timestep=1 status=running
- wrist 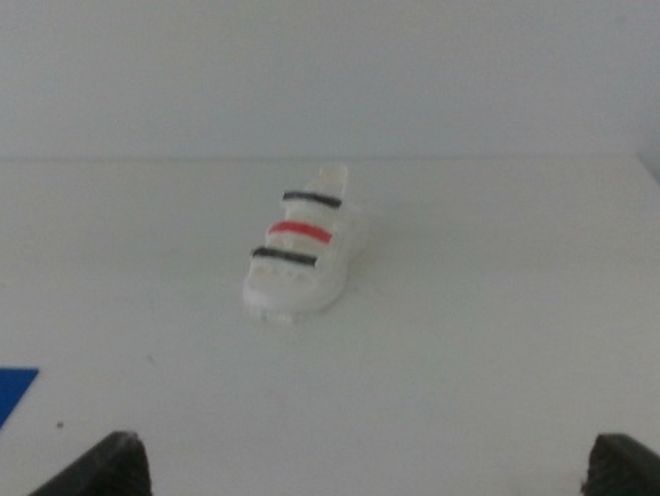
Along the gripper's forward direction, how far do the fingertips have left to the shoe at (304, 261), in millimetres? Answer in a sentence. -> Along where the gripper points, the separation between its tips and the shoe at (304, 261) is 304 mm.
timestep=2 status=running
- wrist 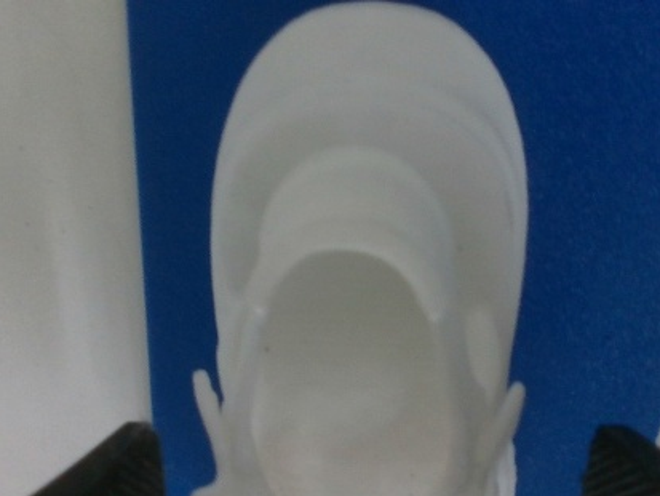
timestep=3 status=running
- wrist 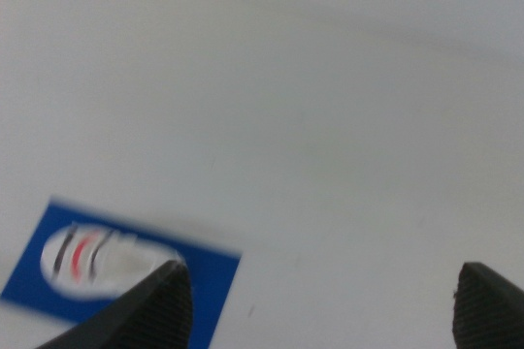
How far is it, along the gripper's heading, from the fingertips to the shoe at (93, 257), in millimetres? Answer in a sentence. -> The forward offset of the shoe at (93, 257) from the gripper's fingertips along the gripper's pointing direction is 243 mm.
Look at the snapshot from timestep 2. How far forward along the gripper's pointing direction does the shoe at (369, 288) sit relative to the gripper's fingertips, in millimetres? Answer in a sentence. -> Depth-wise, along the approach, the shoe at (369, 288) lies in front of the fingers by 29 mm.
